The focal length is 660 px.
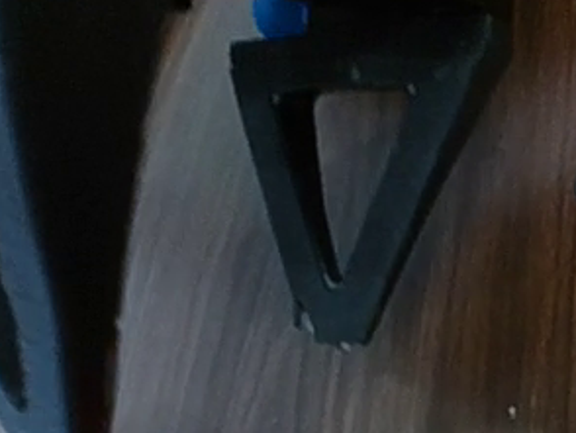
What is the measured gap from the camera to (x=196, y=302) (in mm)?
247

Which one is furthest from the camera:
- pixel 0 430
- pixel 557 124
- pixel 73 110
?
pixel 0 430

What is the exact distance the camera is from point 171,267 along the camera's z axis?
0.886 ft

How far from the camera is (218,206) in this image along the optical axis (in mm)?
264

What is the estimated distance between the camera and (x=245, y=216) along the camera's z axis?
0.812 ft

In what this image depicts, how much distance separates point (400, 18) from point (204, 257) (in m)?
0.145

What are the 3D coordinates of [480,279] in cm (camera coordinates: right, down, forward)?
(4.9, 1.6, 16.2)

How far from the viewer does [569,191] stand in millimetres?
155

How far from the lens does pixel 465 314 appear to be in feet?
0.529

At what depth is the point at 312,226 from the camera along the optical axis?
155 millimetres

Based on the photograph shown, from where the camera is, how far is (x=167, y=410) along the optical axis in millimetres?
234

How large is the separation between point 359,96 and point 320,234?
91 millimetres

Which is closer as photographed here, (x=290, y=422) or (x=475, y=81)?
(x=475, y=81)

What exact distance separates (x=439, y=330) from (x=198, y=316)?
4.19 inches

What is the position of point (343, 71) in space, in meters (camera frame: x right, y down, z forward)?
(0.012, -0.032, 0.143)

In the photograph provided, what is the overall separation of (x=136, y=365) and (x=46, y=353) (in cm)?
19.8

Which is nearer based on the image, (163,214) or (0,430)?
(163,214)

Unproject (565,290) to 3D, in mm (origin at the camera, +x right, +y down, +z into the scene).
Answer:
(65, 16, 144)

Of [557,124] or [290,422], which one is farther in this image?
[290,422]

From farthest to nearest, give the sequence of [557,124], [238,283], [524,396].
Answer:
[238,283] → [557,124] → [524,396]

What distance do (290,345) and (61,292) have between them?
14.2 centimetres

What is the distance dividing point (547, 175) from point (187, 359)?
143 millimetres

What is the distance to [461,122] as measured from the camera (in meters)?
0.129
